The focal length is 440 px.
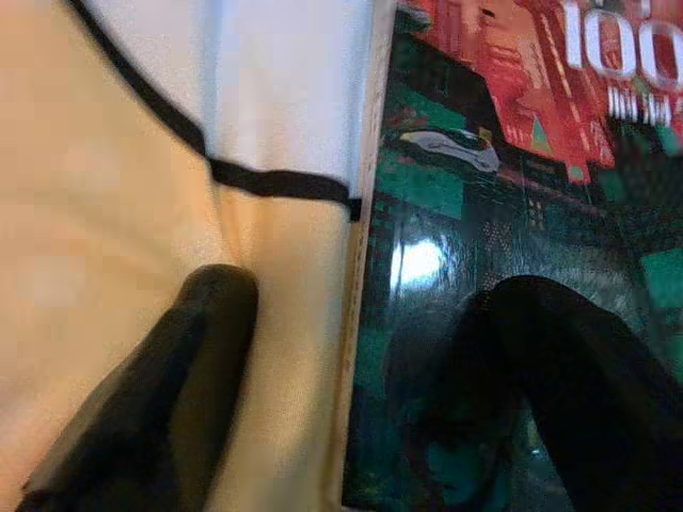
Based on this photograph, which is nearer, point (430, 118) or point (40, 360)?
point (40, 360)

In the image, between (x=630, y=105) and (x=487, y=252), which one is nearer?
(x=487, y=252)

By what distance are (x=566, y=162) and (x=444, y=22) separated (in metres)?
0.051

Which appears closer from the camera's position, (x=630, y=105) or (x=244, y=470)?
(x=244, y=470)

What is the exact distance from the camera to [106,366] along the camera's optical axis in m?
0.082

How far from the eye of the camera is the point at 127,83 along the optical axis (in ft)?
0.330

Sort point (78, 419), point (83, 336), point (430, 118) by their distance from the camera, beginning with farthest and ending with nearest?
point (430, 118), point (83, 336), point (78, 419)

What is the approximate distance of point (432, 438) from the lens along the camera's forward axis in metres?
0.086

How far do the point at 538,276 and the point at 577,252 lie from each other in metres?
0.018

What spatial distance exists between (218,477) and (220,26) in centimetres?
10.4

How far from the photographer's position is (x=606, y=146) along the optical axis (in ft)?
0.389

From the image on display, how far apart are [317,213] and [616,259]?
7.6 centimetres

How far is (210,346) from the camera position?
0.248ft

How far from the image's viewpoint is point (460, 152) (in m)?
0.108

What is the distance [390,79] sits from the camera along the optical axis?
0.111 m

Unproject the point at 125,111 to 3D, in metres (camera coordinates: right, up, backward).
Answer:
(-0.051, 0.034, -0.099)

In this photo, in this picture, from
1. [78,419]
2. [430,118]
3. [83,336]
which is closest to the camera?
[78,419]

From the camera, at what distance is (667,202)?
11.7cm

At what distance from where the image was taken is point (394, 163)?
4.07 inches

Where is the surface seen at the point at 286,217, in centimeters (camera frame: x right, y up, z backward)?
(-1.3, 0.9, -9.7)

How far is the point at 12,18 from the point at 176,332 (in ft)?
0.282

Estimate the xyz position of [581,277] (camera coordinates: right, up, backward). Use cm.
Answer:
(5.7, -0.5, -10.5)

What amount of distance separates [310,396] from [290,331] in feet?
0.044
